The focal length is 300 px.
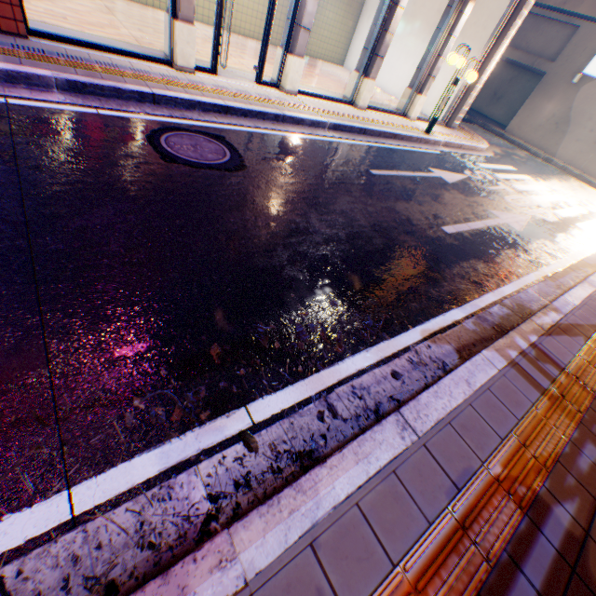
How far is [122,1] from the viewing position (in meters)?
10.3

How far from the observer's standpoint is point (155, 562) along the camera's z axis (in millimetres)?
1446

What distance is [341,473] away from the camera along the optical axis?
5.93 ft

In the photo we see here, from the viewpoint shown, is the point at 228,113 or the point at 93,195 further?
the point at 228,113

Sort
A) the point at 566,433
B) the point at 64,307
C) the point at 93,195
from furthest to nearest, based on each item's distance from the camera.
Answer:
the point at 93,195
the point at 566,433
the point at 64,307

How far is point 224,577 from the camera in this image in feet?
4.42

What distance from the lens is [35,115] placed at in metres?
3.92

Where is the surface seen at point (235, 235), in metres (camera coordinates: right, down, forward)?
(-0.73, -0.73, 3.47)

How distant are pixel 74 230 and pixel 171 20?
6110mm

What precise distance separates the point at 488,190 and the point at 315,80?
749cm

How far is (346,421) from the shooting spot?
227cm

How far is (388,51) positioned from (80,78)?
49.3 ft

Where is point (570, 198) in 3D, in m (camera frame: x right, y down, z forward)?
(10.69, -3.89, 11.70)

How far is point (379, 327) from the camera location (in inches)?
124

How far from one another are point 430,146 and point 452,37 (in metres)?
3.39

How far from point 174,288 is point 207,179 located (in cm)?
217

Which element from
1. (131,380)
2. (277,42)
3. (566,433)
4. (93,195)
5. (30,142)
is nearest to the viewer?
(131,380)

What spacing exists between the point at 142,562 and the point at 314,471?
0.94 meters

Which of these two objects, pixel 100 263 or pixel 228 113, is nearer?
pixel 100 263

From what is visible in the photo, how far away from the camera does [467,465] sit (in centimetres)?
211

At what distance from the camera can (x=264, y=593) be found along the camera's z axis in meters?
1.35

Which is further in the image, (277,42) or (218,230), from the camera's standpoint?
(277,42)

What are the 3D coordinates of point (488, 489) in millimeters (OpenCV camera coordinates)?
(1289, 1296, 2018)
